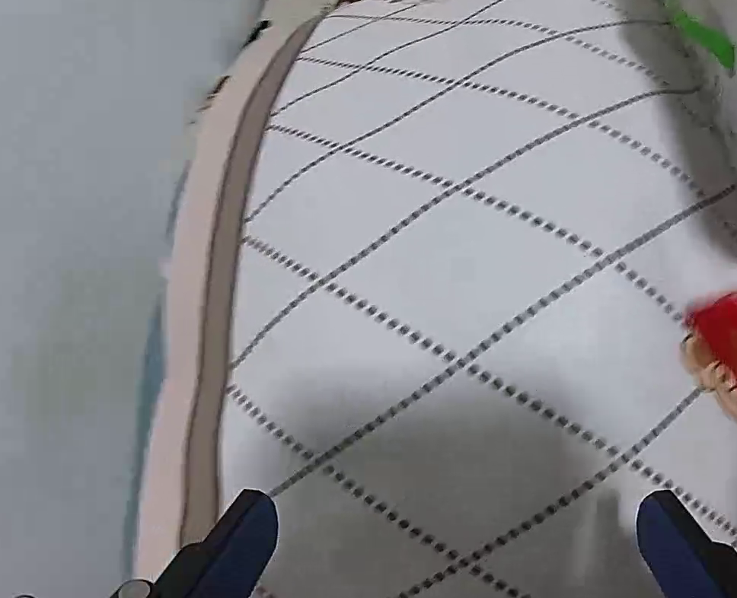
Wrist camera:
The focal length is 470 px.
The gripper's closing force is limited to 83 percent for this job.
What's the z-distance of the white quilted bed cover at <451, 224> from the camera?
16.5 centimeters

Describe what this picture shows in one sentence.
A gripper's two dark fingertips are over a white fabric surface with a crisscross pattern of dark lines and a beige and pale pink border, with a red object partly in view on the right and a bit of green at the top right.

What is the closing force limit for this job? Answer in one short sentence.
The closing force limit is 83 percent.

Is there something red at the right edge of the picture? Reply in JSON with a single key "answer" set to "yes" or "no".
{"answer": "yes"}

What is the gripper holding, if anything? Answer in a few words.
Nothing

